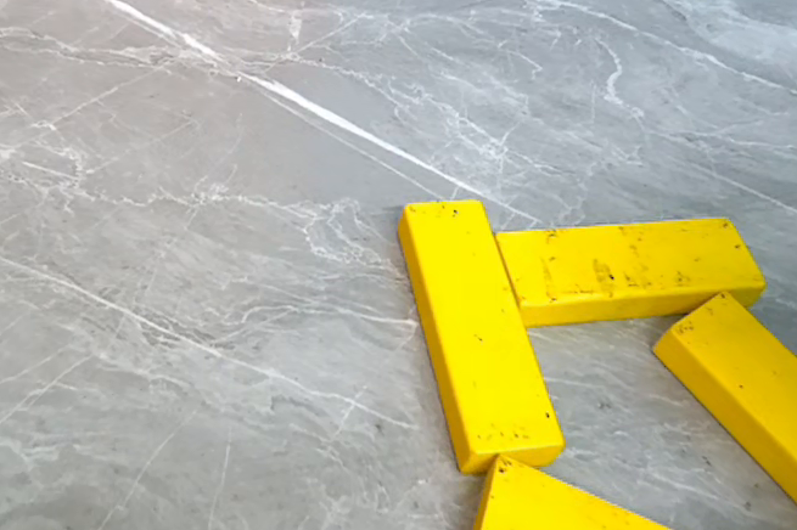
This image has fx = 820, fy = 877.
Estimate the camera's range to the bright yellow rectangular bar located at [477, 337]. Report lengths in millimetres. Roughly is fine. I'd say 264 mm.
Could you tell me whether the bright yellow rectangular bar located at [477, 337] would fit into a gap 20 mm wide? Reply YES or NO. NO
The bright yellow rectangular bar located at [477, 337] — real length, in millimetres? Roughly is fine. Around 87 mm, longest side.
